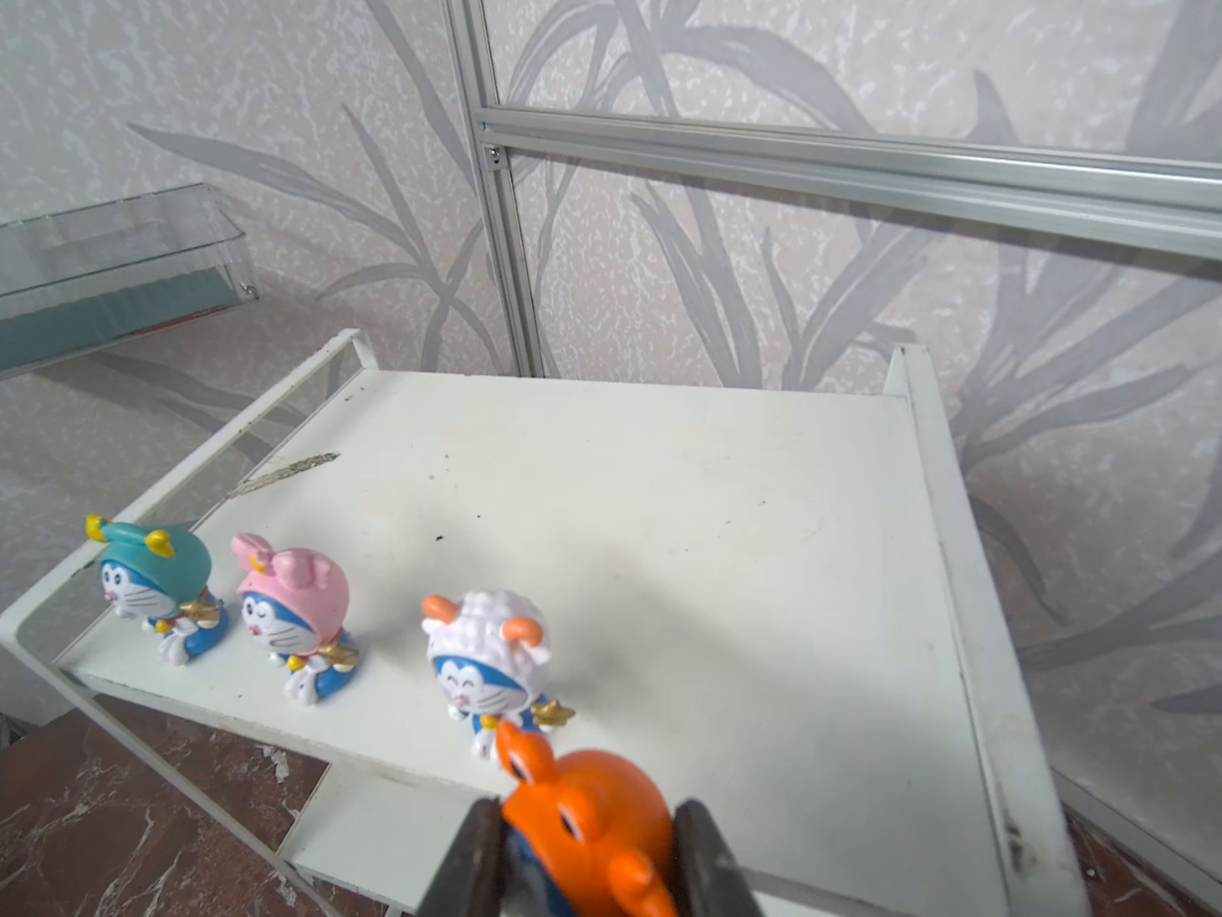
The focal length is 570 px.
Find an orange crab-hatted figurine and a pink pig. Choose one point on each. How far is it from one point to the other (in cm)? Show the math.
Orange crab-hatted figurine: pixel (586, 813), depth ≈ 7.7 cm
Pink pig: pixel (296, 586), depth ≈ 15.3 cm
Offset in the image plane ≈ 7.9 cm
Depth offset = 15.3 - 7.7 = 7.6 cm
Total distance = √(offset in the image plane² + depth offset²) = √(7.9² + 7.6²) = 11.0 cm
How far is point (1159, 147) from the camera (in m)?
0.271
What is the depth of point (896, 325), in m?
0.409
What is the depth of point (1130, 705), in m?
0.397
